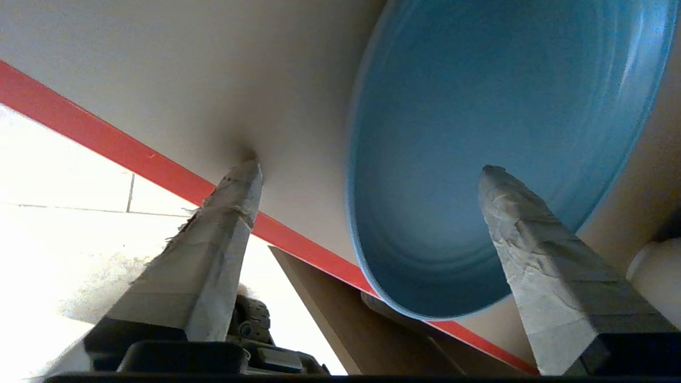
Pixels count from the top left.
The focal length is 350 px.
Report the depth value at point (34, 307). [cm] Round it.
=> 55 centimeters
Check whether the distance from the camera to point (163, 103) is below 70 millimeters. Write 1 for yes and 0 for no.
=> 0
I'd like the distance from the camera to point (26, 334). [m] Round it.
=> 0.56 meters
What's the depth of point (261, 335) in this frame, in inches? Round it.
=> 25 inches
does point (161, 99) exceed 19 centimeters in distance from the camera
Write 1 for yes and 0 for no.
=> 0
